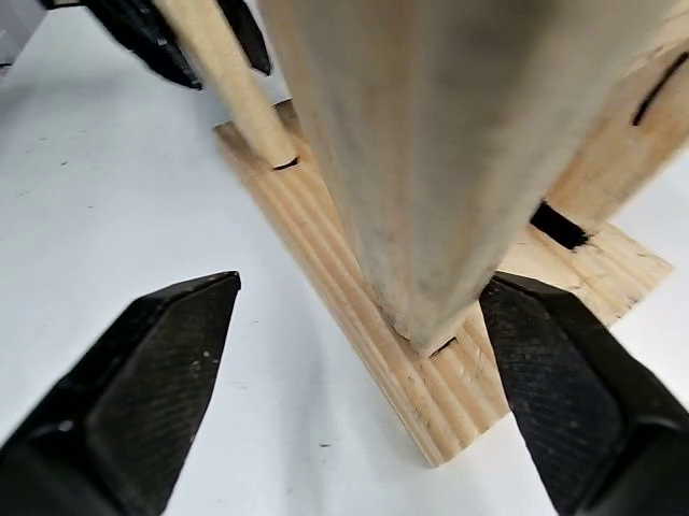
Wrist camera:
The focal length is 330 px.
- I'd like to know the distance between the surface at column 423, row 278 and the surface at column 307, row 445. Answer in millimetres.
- They're about 96 mm apart.
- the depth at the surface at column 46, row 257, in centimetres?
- Estimated at 19.6 cm.
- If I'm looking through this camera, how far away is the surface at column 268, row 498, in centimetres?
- The depth is 12.5 cm.
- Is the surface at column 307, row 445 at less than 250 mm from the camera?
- Yes.
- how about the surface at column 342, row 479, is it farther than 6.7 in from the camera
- No.
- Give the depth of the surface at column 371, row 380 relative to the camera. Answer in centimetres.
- Roughly 14.7 cm.
